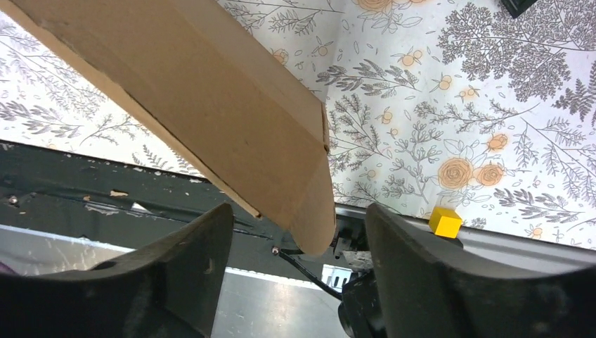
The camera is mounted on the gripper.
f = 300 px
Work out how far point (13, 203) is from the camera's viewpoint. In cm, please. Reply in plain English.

Looks like 39.8 centimetres.

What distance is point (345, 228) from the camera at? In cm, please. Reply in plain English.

I'd estimate 37.9 centimetres.

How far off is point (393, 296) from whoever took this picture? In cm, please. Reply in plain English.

About 10.3 centimetres from the camera.

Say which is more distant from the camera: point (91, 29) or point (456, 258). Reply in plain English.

Point (91, 29) sits farther back.

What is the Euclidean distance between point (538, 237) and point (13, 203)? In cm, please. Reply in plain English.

Close to 67.9 centimetres.

